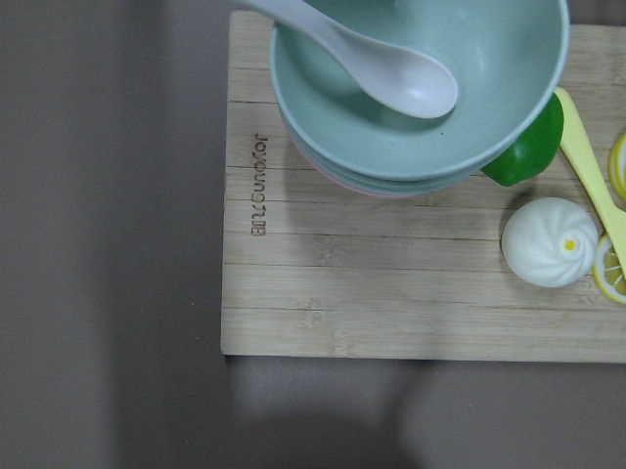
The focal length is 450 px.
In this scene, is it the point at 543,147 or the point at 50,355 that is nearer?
the point at 543,147

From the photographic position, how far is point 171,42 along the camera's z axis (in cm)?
32.4

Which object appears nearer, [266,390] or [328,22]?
[328,22]

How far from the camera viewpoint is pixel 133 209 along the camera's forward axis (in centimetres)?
32.7

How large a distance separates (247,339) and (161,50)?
21.6 centimetres

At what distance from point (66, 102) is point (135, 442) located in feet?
0.828

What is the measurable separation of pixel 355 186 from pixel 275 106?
110mm

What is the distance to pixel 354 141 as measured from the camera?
0.835 feet

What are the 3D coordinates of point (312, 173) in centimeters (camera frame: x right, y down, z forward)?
(-0.1, -4.2, 31.9)

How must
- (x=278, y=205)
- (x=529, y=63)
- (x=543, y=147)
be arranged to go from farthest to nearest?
(x=278, y=205) > (x=543, y=147) > (x=529, y=63)

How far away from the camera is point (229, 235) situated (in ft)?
1.045

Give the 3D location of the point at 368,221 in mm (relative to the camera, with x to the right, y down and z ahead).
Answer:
(38, -8, 320)

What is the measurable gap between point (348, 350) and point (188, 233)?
143mm

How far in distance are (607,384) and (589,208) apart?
5.17 inches

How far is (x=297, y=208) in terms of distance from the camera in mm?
319

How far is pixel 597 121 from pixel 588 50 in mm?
51

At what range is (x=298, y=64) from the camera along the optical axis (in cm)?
24.7

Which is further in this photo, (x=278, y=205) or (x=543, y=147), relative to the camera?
(x=278, y=205)

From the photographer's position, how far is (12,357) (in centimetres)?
32.8

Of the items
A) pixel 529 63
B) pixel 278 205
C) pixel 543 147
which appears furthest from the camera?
pixel 278 205

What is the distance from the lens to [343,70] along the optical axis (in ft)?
0.877

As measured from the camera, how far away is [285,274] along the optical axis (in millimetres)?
320

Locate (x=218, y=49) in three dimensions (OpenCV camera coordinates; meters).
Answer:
(-0.069, -0.132, 0.324)
